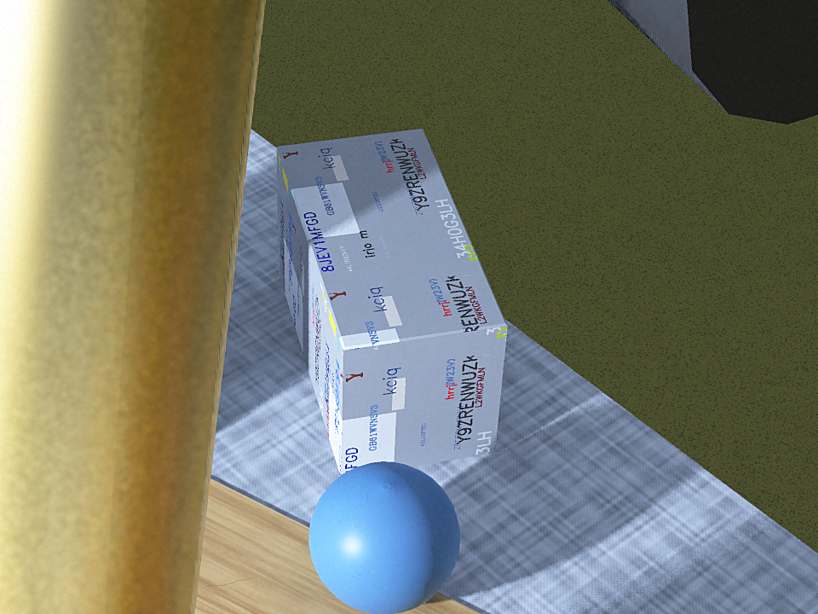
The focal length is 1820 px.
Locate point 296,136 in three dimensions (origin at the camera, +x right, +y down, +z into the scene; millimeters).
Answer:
(-126, -191, 2025)

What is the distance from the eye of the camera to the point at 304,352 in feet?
2.590

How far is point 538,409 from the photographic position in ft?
2.542

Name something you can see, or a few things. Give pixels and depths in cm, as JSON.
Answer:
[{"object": "ball", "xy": [384, 537], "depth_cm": 65.2}]

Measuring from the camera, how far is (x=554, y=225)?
1.925m

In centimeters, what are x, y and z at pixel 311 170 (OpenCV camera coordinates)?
(-4.1, -5.8, 77.2)

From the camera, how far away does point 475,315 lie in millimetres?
708

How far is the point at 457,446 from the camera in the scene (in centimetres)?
74.5

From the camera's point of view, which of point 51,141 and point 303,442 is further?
point 303,442

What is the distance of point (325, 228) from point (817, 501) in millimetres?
1011

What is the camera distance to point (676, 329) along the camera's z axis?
1811 mm

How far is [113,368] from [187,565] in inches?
2.98

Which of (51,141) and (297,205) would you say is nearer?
(51,141)

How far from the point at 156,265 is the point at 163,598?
99 mm

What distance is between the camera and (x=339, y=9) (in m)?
2.217

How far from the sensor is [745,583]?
0.708 metres

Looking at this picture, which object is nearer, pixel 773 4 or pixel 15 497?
pixel 773 4

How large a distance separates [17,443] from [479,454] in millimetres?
400
